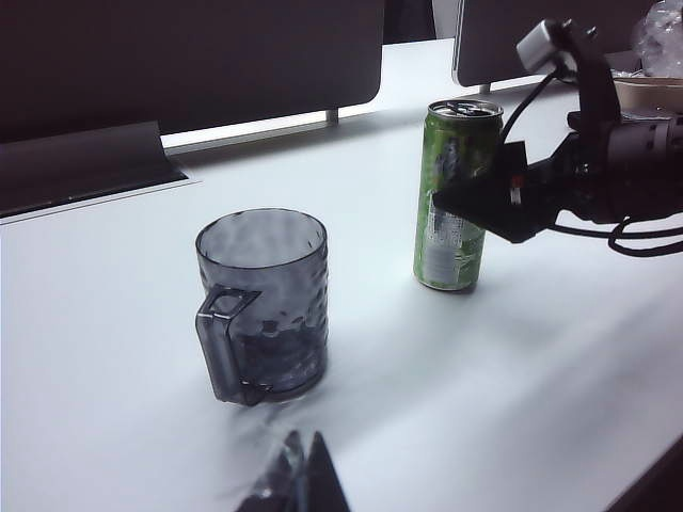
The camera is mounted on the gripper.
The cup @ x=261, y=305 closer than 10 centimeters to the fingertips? No.
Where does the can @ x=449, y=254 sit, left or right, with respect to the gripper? right
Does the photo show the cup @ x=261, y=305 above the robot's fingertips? Yes.
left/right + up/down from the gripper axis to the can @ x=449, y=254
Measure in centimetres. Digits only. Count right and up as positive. (8.5, -10.3)
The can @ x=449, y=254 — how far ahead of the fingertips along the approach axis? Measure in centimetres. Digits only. 27.0
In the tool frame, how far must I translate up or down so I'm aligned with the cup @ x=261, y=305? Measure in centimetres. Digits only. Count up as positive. -6.7
